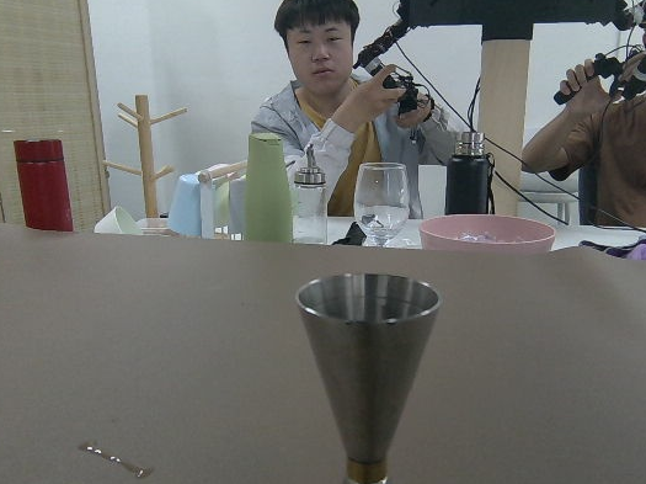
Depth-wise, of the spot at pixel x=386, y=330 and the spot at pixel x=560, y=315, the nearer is the spot at pixel x=386, y=330.
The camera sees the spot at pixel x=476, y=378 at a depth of 37.3 centimetres.
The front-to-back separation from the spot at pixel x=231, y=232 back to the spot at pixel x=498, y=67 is 29.5 centimetres.
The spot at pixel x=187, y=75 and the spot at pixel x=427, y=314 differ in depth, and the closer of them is the spot at pixel x=427, y=314.
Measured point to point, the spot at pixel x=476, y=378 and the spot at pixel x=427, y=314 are 22.6 centimetres apart.
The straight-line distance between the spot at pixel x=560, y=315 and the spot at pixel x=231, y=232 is 53.7 centimetres.
